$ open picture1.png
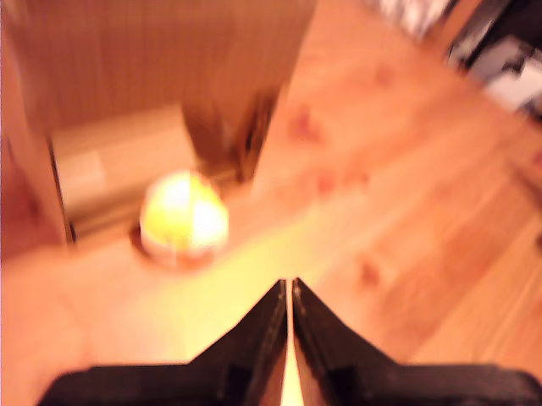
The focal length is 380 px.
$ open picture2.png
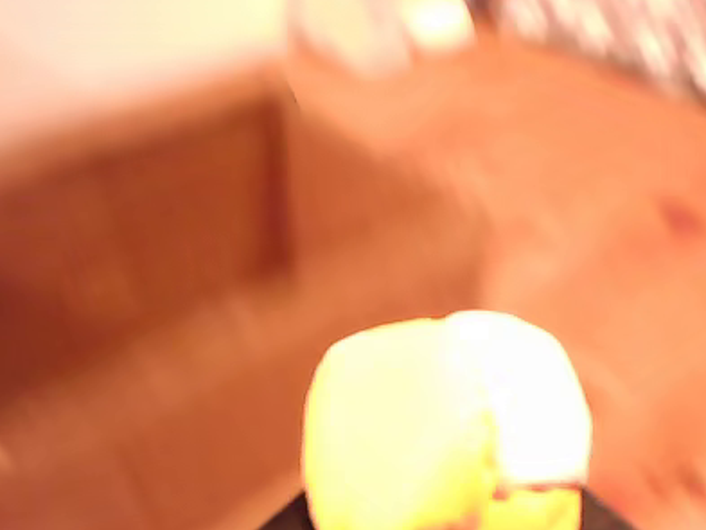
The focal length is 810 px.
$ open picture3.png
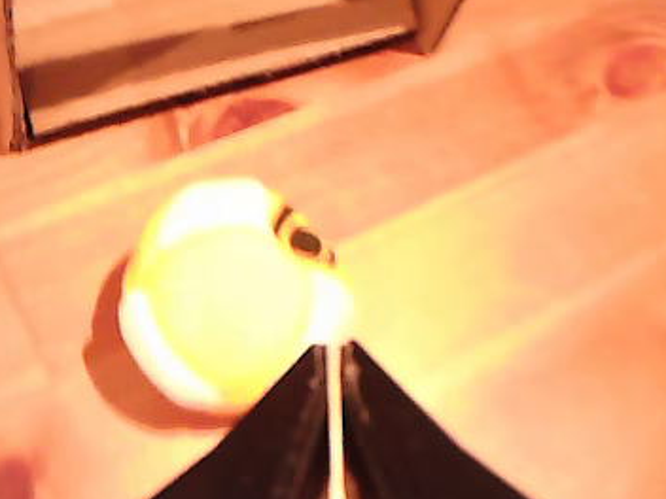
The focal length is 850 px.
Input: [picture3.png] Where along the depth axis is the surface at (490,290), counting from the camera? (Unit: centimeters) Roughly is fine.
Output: 27 cm from the camera.
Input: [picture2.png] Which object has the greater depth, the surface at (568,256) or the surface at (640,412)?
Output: It would be the surface at (568,256).
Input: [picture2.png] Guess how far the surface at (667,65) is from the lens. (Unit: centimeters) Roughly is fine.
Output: 75 cm or so.
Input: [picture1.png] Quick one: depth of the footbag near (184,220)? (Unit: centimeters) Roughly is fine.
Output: About 24 cm from the camera.
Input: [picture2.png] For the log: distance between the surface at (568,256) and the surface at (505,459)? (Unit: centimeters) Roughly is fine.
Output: Straight line: 57 cm.
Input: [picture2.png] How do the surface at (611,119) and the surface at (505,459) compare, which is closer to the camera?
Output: The surface at (505,459) is closest.
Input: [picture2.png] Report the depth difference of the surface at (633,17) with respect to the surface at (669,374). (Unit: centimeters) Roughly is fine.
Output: Looks like 25 cm.
